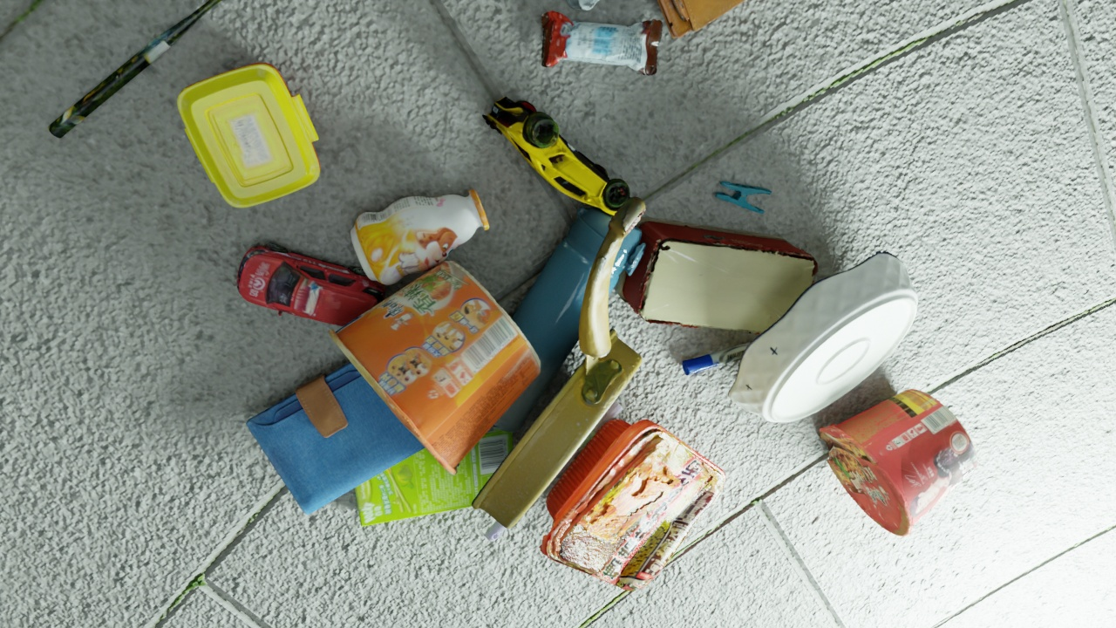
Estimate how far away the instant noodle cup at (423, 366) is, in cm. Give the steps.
Edge pixels: (382, 300), (492, 426)
Real span across the line of sight ≈ 13.5 cm
Span in pixels = √((492 − 382)² + (426 − 300)²) = 167 px
Focal length ≈ 800 px
Distance = focal length × real span / span in pixels = 800 × 13.5 / 167 = 64.7 cm
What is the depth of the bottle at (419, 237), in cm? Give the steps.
Edge pixels: (357, 257), (482, 205)
Real span across the line of sight ≈ 11.2 cm
Span in pixels = √((482 − 357)² + (257 − 205)²) = 135 px
Distance = focal length × real span / span in pixels = 800 × 11.2 / 135 = 66.4 cm
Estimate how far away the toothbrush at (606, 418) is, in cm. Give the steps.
Edge pixels: (622, 403), (487, 539)
Real span across the line of sight ≈ 19.2 cm
Span in pixels = √((622 − 487)² + (539 − 403)²) = 192 px
Distance = focal length × real span / span in pixels = 800 × 19.2 / 192 = 80.0 cm
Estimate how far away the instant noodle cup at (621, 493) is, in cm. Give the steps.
Edge pixels: (671, 432), (571, 567)
Real span across the line of sight ≈ 16.8 cm
Span in pixels = √((671 − 571)² + (567 − 432)²) = 168 px
Distance = focal length × real span / span in pixels = 800 × 16.8 / 168 = 80.0 cm
